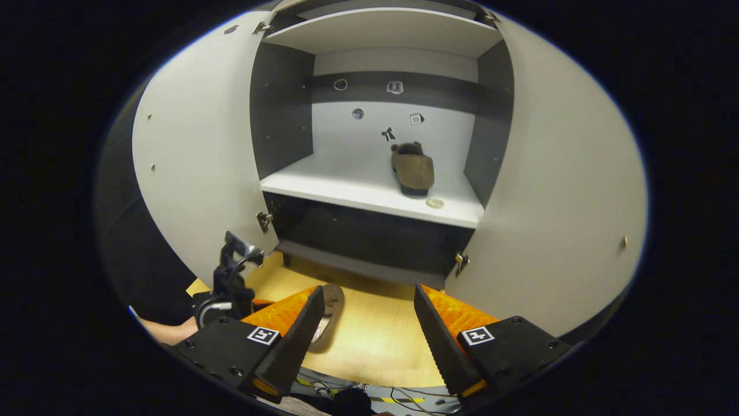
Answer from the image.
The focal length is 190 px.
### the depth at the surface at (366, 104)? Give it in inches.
roughly 18.4 inches

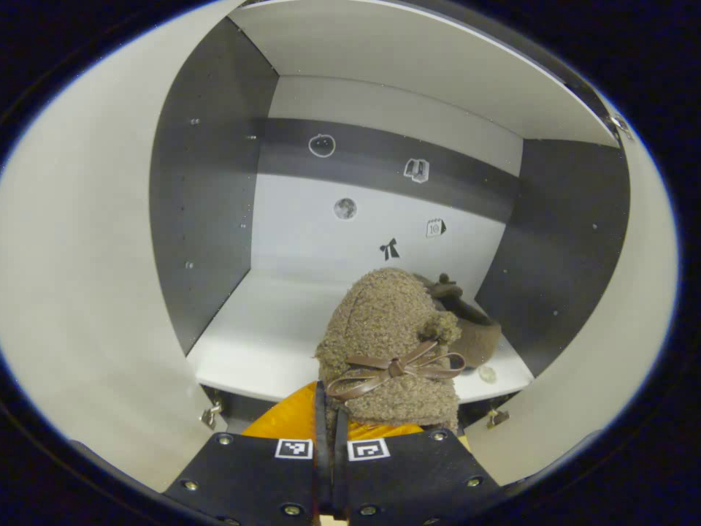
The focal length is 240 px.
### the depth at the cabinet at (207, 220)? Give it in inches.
roughly 7.3 inches

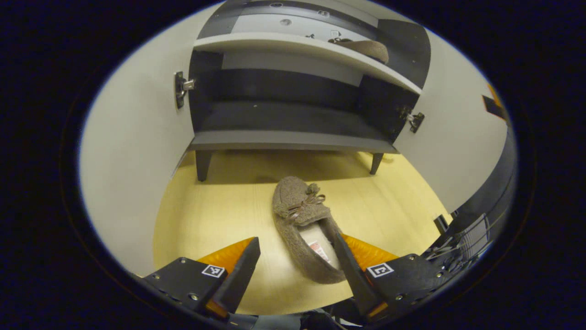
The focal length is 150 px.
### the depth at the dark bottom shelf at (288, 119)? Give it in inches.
roughly 11.6 inches

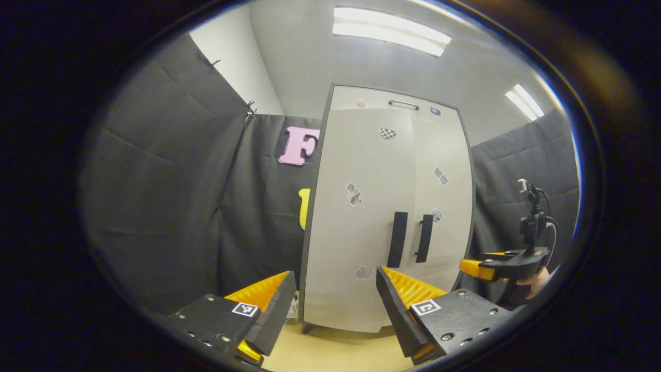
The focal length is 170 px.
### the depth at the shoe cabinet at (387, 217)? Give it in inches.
roughly 15.6 inches

